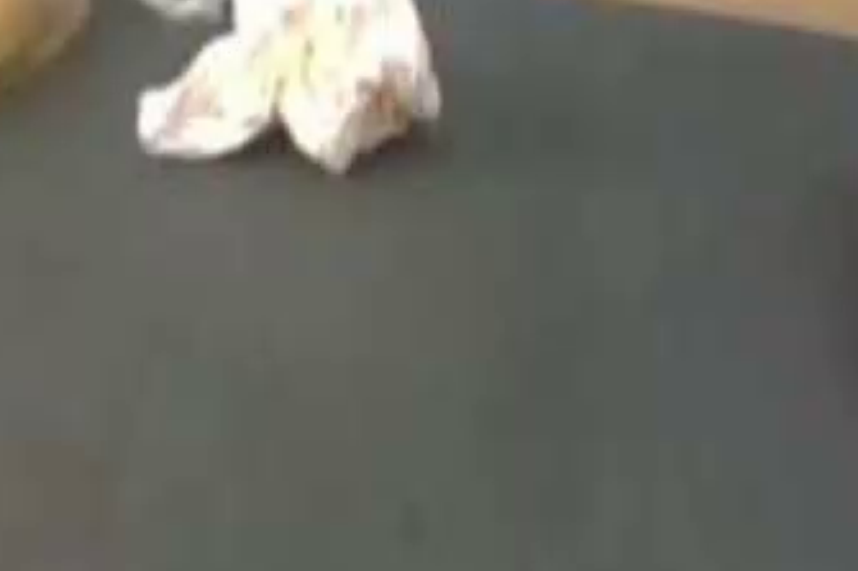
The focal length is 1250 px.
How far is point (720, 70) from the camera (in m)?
0.358
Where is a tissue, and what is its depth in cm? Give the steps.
Position in the image: (295, 55)
Edges: (231, 13), (440, 99)
Apparent span = √((440 - 231)² + (99 - 13)²) = 226 px
True span ≈ 5.4 cm
Depth = focal length · true span / apparent span = 1250 · 5.4 / 226 = 29.9 cm
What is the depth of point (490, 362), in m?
0.250
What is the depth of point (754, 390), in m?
0.248
